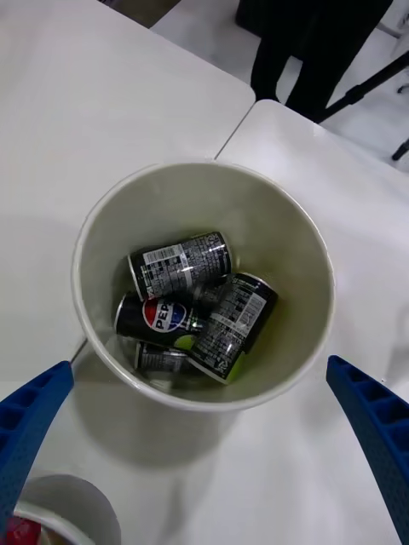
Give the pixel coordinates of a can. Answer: (178, 261)
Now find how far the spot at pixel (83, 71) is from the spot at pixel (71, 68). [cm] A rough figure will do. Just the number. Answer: 2
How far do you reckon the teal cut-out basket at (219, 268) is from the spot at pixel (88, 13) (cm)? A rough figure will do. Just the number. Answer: not in this picture
